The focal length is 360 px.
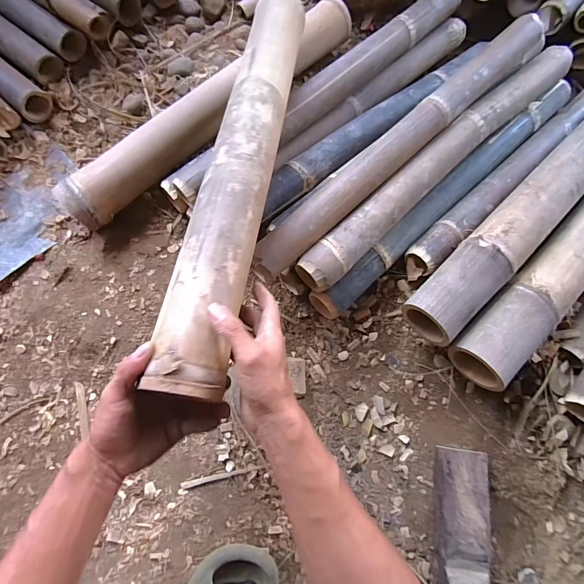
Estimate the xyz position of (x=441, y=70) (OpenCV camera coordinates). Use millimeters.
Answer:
(293, -436, 682)

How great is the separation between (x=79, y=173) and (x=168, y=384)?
1.377 feet

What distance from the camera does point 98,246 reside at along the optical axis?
606 millimetres

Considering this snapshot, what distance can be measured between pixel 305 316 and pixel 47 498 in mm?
396

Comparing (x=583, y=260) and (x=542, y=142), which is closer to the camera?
(x=583, y=260)

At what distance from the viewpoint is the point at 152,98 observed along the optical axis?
0.675 m

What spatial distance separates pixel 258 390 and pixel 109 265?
416 millimetres

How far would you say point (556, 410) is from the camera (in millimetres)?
548

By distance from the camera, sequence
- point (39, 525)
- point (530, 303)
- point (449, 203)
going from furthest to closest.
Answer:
point (449, 203) > point (530, 303) > point (39, 525)

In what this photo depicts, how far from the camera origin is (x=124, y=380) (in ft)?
1.093

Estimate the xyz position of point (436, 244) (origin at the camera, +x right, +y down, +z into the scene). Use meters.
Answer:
(0.227, -0.077, 0.560)

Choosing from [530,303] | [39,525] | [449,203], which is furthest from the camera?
[449,203]

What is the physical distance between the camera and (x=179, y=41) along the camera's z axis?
710mm

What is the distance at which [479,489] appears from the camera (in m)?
0.496

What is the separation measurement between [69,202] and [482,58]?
70.1cm

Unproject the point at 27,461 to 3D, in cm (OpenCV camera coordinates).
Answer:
(-38.8, 24.7, 53.4)

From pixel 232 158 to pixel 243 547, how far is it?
50.5 centimetres

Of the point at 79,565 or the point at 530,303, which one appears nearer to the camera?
the point at 79,565

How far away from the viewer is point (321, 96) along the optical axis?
58.7cm

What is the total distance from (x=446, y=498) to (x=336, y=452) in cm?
15.9

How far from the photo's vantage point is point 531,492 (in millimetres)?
546

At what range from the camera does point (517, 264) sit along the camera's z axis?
51.8 centimetres

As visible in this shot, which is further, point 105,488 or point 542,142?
point 542,142
